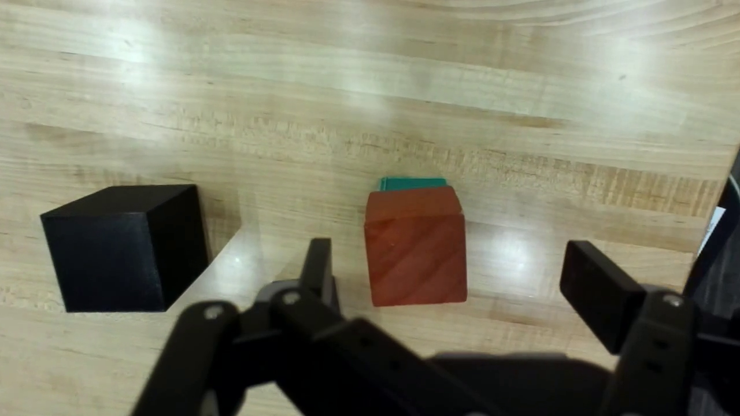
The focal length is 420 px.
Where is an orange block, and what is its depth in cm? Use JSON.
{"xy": [416, 255], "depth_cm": 20.4}
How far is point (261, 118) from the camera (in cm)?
29.3
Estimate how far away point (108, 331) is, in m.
0.353
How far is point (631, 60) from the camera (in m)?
0.266
